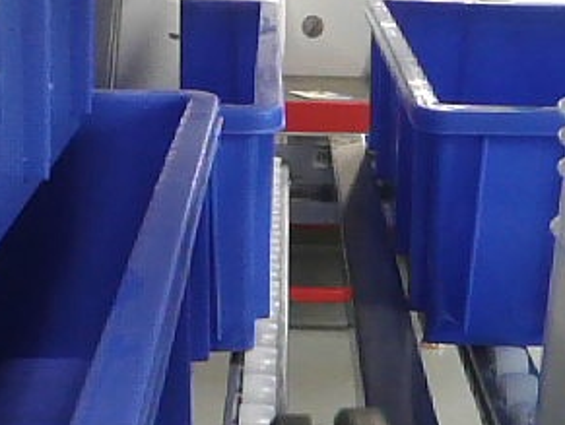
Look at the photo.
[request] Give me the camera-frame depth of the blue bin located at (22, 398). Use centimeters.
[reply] 54.0 centimeters
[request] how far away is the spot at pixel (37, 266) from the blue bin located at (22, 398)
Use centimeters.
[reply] 7.8 centimeters
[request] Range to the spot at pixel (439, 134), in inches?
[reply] 23.0 inches
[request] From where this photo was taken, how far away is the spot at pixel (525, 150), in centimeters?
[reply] 58.2 centimeters
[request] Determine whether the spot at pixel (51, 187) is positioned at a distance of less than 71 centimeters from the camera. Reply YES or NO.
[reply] YES
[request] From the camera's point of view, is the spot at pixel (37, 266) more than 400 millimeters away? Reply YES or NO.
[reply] YES
